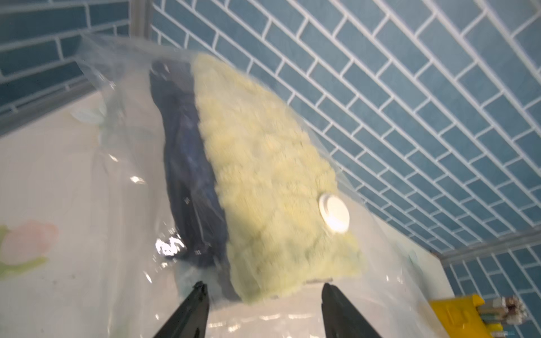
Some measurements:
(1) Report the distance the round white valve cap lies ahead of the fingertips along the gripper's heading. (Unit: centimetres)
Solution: The round white valve cap is 14 cm ahead.
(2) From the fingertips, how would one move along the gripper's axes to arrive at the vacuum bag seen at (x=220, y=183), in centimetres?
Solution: Shift 4 cm to the left, 1 cm up and 10 cm forward.
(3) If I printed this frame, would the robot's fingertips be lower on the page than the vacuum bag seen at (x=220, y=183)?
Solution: Yes.
